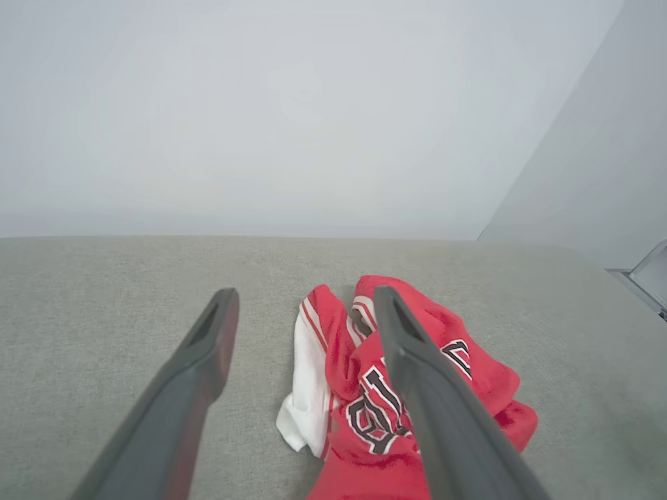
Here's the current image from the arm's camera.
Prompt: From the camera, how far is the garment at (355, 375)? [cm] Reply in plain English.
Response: The garment at (355, 375) is at a depth of 26.2cm.

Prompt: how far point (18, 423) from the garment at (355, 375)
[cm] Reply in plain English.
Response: The 3D distance between point (18, 423) and the garment at (355, 375) comes to 24.9cm.

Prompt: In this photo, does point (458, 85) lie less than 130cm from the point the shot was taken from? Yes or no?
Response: yes

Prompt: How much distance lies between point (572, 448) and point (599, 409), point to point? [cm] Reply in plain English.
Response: The real-world distance between point (572, 448) and point (599, 409) is approximately 7.3cm.

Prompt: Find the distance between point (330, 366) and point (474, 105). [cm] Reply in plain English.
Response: The direct distance between point (330, 366) and point (474, 105) works out to 54.3cm.

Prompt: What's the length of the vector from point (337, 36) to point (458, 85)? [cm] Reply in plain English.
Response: Point (337, 36) and point (458, 85) sit about 23.4cm from each other.

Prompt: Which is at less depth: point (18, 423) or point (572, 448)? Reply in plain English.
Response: Comparing how far point (18, 423) and point (572, 448) are from the camera, the nearer is point (18, 423).

